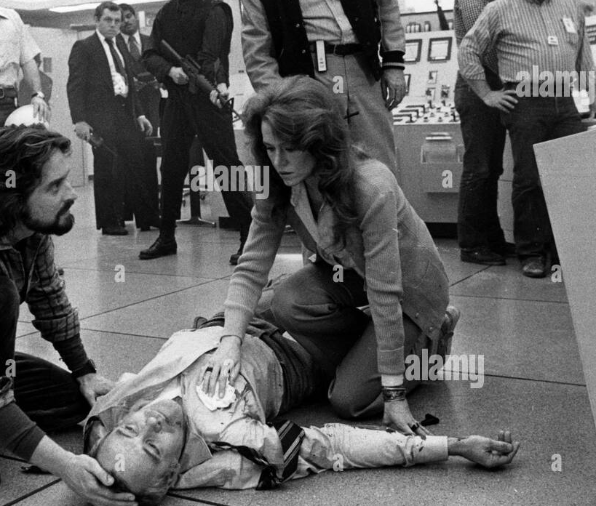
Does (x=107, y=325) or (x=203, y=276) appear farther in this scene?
(x=203, y=276)

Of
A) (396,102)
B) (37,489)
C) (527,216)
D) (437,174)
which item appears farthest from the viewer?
(437,174)

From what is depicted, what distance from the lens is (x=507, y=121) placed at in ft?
13.9

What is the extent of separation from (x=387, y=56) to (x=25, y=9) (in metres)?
9.90

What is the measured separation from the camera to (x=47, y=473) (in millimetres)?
1972

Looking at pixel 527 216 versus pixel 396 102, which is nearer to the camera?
pixel 396 102

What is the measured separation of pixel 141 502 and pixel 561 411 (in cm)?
115

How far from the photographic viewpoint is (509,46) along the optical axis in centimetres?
416

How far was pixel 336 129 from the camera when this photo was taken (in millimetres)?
2033

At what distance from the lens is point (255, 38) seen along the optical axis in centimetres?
321

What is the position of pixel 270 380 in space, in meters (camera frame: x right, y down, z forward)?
(-0.07, 0.30, 2.19)

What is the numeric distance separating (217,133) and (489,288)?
1.73 metres

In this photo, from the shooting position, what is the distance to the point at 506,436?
1943 mm

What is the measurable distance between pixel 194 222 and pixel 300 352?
4.54 m

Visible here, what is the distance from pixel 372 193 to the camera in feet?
6.91

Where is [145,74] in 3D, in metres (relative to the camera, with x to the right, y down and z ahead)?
(-1.21, -1.42, 7.13)

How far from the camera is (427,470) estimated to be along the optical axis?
1.96 meters

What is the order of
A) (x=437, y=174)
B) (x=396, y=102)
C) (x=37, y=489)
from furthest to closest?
(x=437, y=174) > (x=396, y=102) > (x=37, y=489)

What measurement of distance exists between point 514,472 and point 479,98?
2792 mm

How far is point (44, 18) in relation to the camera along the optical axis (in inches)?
496

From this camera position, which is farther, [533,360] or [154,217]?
[154,217]

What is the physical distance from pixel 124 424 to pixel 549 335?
1.82 meters

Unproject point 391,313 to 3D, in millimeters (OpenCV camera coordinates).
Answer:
(213, 138, 2116)
